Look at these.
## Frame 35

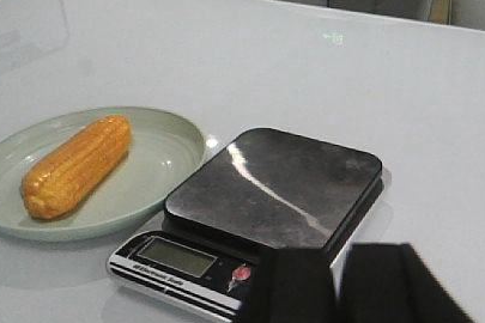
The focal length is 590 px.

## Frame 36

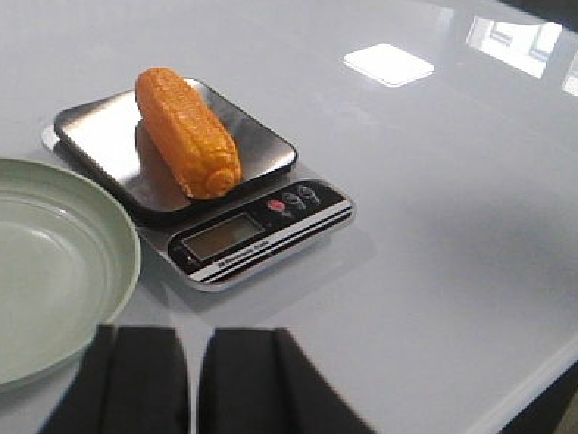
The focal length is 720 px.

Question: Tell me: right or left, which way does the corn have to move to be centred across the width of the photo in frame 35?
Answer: Right

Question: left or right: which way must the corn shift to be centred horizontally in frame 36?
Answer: Right

